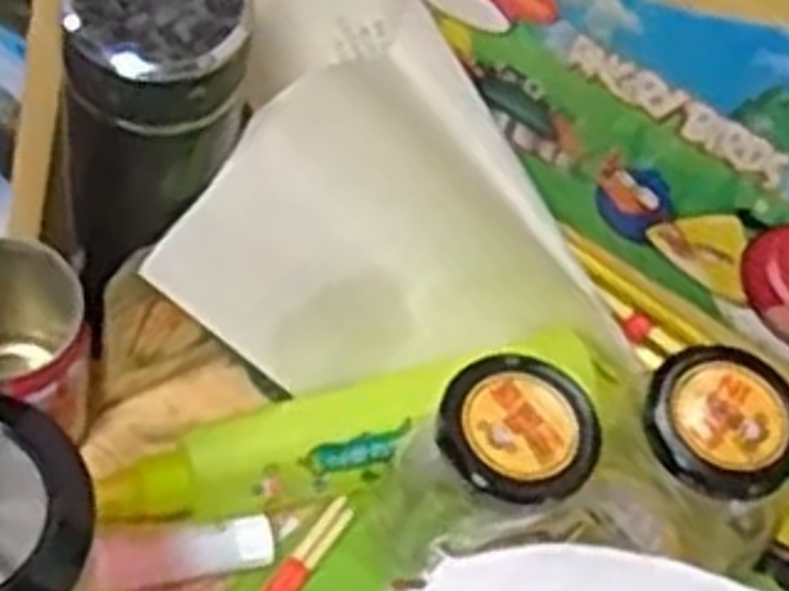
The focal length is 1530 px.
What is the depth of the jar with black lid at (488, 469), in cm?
56.3
